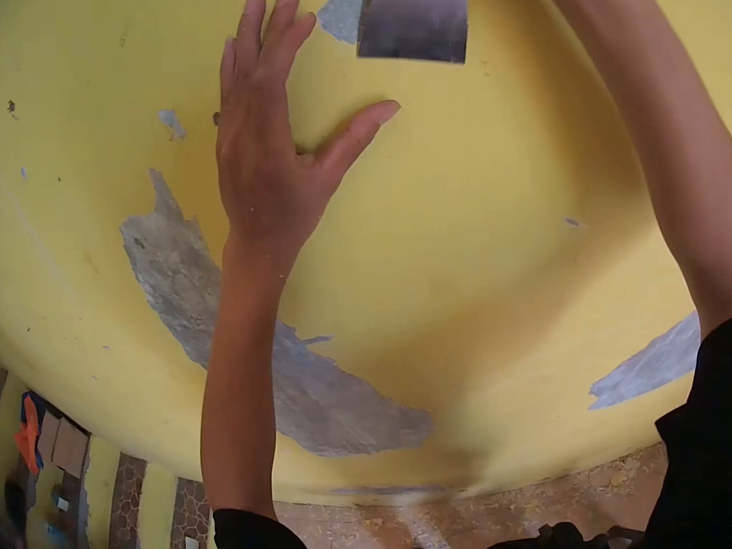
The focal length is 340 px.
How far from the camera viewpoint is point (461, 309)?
306mm

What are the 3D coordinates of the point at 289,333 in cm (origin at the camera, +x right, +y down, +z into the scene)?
(-8.3, 6.3, 35.6)

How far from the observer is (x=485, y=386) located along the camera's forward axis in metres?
0.420

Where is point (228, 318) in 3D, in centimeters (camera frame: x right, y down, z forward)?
(-9.9, 3.1, 22.7)

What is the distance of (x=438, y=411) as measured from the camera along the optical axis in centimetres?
48.7

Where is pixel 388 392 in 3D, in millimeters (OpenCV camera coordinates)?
(26, 160, 443)

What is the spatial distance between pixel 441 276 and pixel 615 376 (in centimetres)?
42.5

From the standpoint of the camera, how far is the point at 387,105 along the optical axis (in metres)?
0.172

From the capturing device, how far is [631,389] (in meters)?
0.486

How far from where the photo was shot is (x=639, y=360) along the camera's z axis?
407 mm

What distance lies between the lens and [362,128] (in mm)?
176

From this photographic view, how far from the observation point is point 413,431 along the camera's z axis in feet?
1.829

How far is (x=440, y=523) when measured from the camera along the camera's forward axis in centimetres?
116.5
